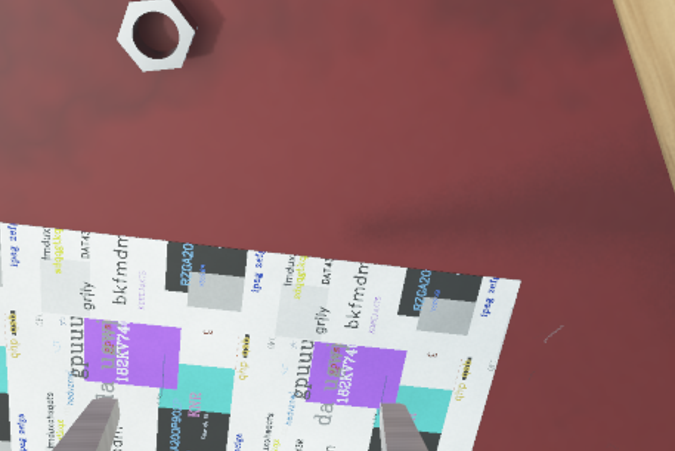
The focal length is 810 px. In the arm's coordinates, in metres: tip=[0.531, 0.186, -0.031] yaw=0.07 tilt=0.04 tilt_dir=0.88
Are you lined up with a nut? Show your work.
Nut: pixel (138, 45)
Spot straight below the gripper: (261, 255)
Gap right in the picture ≈ -0.024 m
Gap up in the picture ≈ 0.048 m
Picture right, in the arm's axes = (cos(yaw), sin(yaw)) = (cos(0.07), sin(0.07)) = (0.998, 0.070)
Picture up, in the arm's axes = (-sin(yaw), cos(yaw)) = (-0.070, 0.998)
Move = gap right · picture right + gap up · picture up = -0.024 · (0.998, 0.070) + 0.048 · (-0.070, 0.998) = (-0.027, 0.046) m
New position = tip + move = (0.531, 0.186) + (-0.027, 0.046) = (0.504, 0.232) m
Distance to move = √((-0.027)² + 0.046²) = 0.053 m
Lined up (within 0.02 m)? 0.053 ≥ 0.02, so no
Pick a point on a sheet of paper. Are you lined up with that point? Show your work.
Sheet of paper: pixel (203, 433)
Spot straight below the gripper: (261, 255)
Gap right in the picture ≈ -0.016 m
Gap up in the picture ≈ -0.051 m
Picture right, in the arm's axes = (cos(yaw), sin(yaw)) = (cos(0.07), sin(0.07)) = (0.998, 0.070)
Picture up, in the arm's axes = (-sin(yaw), cos(yaw)) = (-0.070, 0.998)
Move = gap right · picture right + gap up · picture up = -0.016 · (0.998, 0.070) + (-0.051) · (-0.070, 0.998) = (-0.012, -0.052) m
New position = tip + move = (0.531, 0.186) + (-0.012, -0.052) = (0.519, 0.134) m
Distance to move = √((-0.012)² + (-0.052)²) = 0.053 m
Lined up (within 0.02 m)? 0.053 ≥ 0.02, so no
